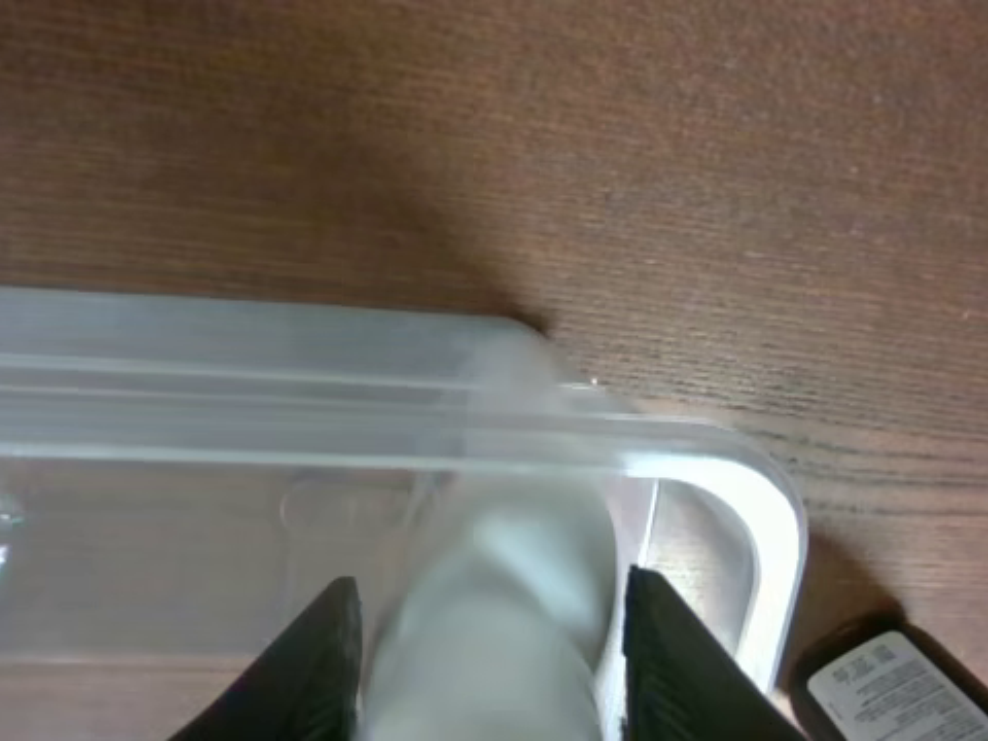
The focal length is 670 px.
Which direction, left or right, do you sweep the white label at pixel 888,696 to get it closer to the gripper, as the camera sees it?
Left
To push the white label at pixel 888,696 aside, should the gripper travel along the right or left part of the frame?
Right
